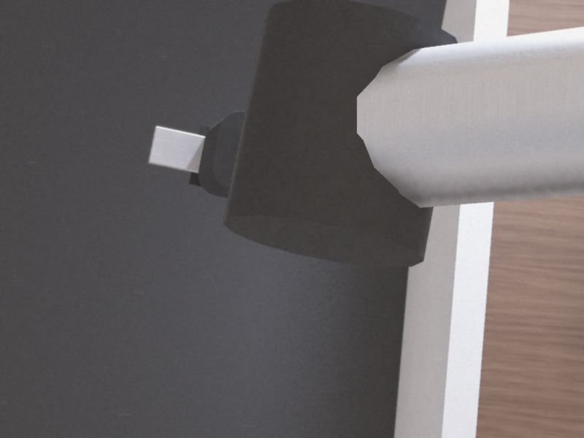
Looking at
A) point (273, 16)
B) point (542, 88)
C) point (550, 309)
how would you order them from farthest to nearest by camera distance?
1. point (550, 309)
2. point (273, 16)
3. point (542, 88)

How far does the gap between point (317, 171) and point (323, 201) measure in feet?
0.04

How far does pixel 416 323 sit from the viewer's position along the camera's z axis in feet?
5.87

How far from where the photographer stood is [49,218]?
2333 mm

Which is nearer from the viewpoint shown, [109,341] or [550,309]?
[550,309]

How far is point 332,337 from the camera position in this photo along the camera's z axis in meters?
2.29

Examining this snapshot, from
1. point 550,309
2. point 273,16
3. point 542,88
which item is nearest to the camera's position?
point 542,88

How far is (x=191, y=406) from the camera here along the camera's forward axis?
2281 millimetres

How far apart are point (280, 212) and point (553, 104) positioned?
0.413 feet

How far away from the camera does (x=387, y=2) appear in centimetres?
237.7

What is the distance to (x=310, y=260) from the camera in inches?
91.08

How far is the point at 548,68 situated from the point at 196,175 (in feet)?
1.05

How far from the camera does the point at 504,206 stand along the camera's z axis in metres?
1.38

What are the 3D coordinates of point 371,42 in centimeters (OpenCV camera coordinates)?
(3.4, -7.5, 77.1)

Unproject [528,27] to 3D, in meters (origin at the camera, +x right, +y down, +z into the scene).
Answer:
(0.184, -0.149, 1.405)

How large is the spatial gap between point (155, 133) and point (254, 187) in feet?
0.74

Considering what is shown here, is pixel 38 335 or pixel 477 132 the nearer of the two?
pixel 477 132

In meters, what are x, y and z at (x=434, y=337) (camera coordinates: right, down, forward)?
(0.104, 0.087, 1.323)

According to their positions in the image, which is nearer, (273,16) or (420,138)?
(420,138)

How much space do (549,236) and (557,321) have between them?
0.215 ft

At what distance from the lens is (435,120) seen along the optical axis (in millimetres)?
742

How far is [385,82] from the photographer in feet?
2.50

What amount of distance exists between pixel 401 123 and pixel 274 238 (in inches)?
3.75
